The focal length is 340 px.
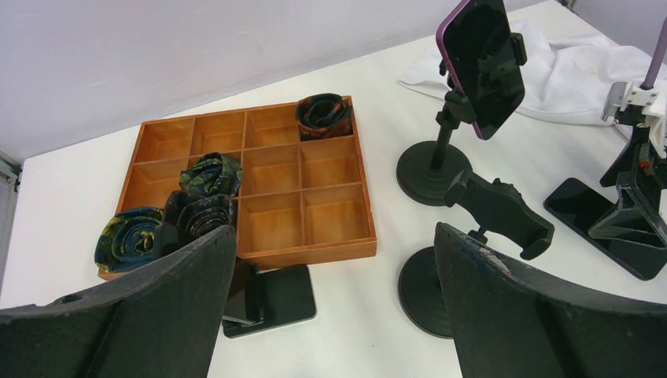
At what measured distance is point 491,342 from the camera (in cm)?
9.4

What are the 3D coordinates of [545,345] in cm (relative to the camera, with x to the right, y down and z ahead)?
(4.2, 3.2, 6.9)

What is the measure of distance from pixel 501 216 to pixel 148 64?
579mm

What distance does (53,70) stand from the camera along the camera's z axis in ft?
1.684

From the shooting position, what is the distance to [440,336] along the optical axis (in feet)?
1.272

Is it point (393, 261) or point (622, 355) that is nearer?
point (622, 355)

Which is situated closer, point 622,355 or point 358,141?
point 622,355

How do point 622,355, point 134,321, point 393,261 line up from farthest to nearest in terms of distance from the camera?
point 393,261
point 134,321
point 622,355

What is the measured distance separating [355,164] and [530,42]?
386mm

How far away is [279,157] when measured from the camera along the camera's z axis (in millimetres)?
526

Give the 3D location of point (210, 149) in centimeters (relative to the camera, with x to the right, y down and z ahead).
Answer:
(-21.6, -6.9, 57.0)

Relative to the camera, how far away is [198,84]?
2.033ft

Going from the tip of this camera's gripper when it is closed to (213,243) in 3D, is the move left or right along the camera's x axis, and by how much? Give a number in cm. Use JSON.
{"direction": "left", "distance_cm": 4.3}

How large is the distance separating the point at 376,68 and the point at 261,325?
49.5cm

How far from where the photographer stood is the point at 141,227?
1.469 ft

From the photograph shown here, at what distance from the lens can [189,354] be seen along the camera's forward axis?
101mm

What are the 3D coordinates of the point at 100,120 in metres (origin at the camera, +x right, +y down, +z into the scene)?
(-0.427, -0.124, 0.602)

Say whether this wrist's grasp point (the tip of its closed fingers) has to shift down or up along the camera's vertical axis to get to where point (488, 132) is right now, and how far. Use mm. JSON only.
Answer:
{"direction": "up", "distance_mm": 79}

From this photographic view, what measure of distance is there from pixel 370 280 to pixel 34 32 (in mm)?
572

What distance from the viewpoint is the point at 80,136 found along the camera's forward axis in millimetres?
610

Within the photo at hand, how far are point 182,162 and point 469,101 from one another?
0.409m

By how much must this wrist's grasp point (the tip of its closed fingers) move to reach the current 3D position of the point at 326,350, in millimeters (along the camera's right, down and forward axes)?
(-12, 168, 246)

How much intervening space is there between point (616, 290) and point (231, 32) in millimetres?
665

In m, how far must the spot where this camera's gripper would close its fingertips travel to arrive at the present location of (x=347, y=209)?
0.340

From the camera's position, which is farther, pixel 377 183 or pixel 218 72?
pixel 218 72

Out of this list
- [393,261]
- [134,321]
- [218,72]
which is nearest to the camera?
[134,321]

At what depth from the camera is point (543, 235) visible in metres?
0.241
